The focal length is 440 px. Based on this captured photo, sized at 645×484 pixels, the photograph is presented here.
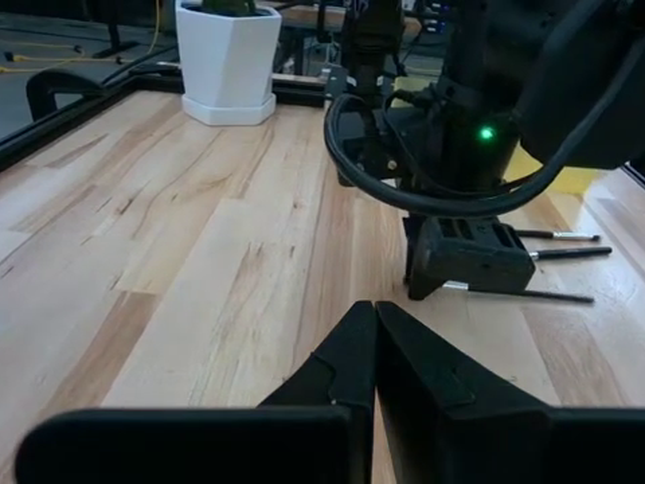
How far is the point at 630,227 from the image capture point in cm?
44.2

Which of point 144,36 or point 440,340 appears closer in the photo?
point 440,340

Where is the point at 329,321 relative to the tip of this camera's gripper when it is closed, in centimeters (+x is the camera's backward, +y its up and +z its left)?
(-19.4, -3.5, 0.9)

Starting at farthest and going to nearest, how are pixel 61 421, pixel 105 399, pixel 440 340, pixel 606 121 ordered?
pixel 105 399
pixel 606 121
pixel 440 340
pixel 61 421

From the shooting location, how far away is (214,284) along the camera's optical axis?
32.8cm

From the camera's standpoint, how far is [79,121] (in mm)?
572

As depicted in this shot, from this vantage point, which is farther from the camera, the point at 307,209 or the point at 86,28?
the point at 86,28

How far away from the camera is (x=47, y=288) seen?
1.028ft

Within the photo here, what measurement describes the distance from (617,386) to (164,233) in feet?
1.175

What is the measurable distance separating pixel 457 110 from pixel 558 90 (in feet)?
0.273

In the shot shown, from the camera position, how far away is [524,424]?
0.038 metres

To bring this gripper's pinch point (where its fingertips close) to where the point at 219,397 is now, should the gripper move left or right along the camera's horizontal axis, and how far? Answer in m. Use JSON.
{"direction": "left", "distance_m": 0.073}

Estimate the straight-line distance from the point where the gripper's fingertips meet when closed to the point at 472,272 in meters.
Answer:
0.133

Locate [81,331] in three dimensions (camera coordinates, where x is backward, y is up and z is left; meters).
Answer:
(-0.283, -0.057, 0.155)

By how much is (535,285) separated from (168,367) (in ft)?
0.935

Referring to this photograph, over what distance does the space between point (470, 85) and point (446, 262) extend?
0.097m

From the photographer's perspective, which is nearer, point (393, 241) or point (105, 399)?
point (105, 399)

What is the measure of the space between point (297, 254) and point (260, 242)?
3.6 cm

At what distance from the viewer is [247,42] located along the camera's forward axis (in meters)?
0.546

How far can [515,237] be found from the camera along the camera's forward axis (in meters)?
0.235

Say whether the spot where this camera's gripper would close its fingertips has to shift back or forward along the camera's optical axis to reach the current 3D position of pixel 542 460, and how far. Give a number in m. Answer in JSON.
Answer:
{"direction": "back", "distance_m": 0.073}

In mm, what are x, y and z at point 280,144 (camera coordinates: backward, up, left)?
(-563, 125, 54)

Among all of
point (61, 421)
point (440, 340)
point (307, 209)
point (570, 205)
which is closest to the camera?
point (61, 421)

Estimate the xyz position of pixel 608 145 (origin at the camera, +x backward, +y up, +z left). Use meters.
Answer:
(-0.171, 0.039, -0.116)

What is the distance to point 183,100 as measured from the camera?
0.621 m

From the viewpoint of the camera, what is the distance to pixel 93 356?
26.6 centimetres

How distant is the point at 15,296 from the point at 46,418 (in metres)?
0.114
